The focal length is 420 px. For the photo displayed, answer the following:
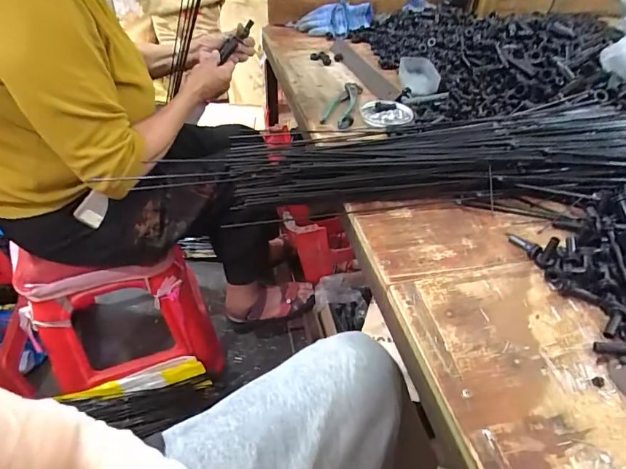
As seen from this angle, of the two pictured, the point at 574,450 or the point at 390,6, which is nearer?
the point at 574,450

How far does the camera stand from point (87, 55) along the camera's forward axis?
1.873 feet

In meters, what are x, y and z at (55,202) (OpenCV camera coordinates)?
(-0.422, -0.052, 0.687)

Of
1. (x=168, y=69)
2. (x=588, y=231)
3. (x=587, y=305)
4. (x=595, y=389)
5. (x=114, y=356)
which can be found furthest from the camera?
(x=114, y=356)

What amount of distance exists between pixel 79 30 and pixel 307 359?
513 millimetres

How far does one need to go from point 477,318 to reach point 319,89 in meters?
0.60

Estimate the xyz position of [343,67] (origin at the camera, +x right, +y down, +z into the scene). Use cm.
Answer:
(6.7, -36.7, 91.8)

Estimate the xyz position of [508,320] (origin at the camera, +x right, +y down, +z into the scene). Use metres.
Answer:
(0.198, 0.088, 0.425)

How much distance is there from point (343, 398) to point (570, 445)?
0.19m

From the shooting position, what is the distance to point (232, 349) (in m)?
1.25

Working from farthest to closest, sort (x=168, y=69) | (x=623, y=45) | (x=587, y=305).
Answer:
1. (x=168, y=69)
2. (x=623, y=45)
3. (x=587, y=305)

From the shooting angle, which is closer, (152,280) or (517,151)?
(517,151)

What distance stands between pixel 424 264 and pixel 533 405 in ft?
0.58

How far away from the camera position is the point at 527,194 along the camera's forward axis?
565mm

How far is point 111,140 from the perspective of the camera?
62.6 cm

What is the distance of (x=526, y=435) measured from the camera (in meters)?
0.34

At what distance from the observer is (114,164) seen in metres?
0.62

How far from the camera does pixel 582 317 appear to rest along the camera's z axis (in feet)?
1.42

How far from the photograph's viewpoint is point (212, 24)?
2278 millimetres

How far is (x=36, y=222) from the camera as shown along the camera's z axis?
0.73m

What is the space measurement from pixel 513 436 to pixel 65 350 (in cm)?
89.8

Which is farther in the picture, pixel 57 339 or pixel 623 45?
pixel 57 339

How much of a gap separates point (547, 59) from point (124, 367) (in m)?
1.14
